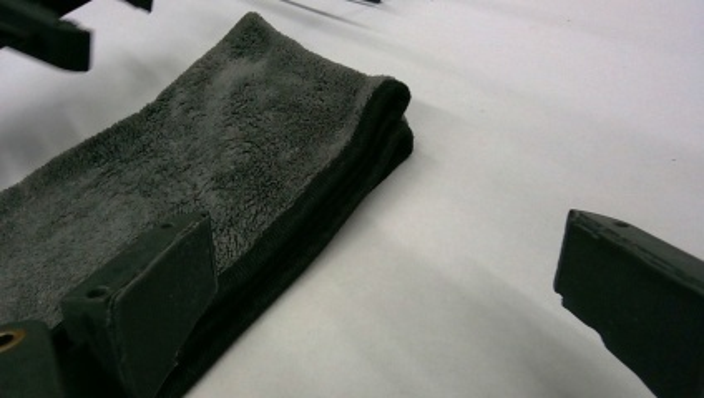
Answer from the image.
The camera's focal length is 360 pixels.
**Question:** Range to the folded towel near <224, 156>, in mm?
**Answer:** 169

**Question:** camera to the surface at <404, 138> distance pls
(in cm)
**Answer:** 16.5

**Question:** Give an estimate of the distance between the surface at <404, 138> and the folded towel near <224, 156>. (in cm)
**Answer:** 8.4

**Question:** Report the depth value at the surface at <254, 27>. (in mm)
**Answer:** 217

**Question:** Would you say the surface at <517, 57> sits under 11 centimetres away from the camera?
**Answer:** no

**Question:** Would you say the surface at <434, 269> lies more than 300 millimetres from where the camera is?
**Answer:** no

